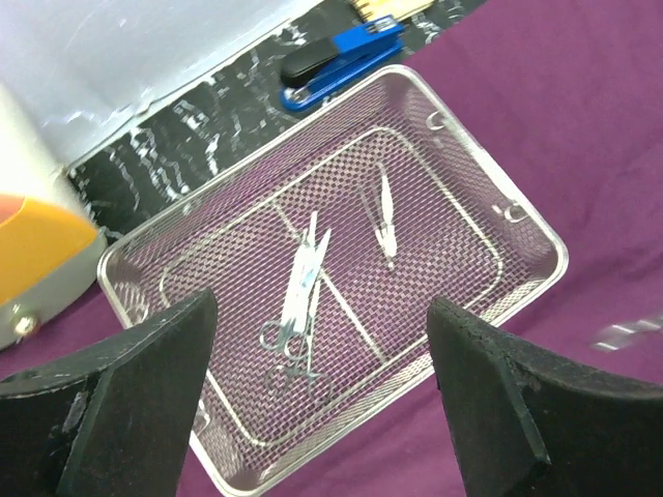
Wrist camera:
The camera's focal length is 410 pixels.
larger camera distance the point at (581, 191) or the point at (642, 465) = point at (581, 191)
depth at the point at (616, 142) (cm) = 43
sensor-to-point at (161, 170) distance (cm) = 46
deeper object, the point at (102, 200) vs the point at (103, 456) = point at (102, 200)
